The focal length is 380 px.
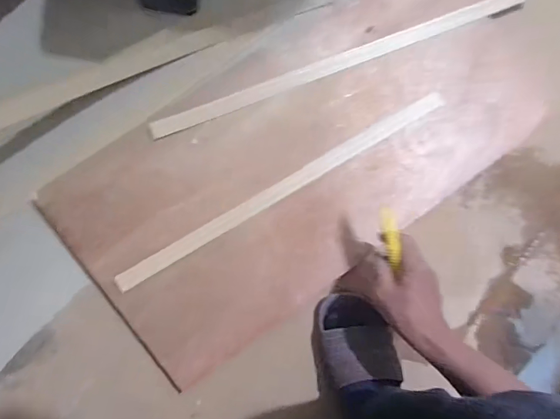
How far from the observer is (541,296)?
60.1 centimetres

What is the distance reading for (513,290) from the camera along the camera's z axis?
0.59 meters

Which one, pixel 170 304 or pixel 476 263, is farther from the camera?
pixel 476 263

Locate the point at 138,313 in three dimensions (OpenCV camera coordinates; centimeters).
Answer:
(-19.3, 14.1, 51.9)

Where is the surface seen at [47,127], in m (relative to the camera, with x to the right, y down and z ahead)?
(-0.334, -0.118, 0.543)

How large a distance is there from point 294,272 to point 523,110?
0.43 metres

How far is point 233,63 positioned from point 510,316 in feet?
1.89

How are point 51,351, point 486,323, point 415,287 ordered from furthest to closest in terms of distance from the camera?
point 486,323
point 51,351
point 415,287

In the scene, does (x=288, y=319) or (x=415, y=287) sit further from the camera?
(x=288, y=319)

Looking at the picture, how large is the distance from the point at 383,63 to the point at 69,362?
24.07 inches

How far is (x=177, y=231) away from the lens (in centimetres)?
52.5

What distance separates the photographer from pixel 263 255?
55.0 cm

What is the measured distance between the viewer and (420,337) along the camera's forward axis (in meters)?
0.41

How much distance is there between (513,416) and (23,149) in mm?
631

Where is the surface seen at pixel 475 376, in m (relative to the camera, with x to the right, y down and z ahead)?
(0.198, 0.170, 0.387)

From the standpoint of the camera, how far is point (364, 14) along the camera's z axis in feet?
1.81

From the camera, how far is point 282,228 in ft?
1.79

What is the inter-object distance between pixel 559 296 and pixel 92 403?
71.8cm

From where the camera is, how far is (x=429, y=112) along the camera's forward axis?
1.832 ft

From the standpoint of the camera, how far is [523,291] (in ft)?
1.94

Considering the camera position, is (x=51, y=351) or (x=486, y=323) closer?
(x=51, y=351)

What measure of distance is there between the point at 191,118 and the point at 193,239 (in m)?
0.17

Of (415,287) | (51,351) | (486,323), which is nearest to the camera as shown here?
(415,287)
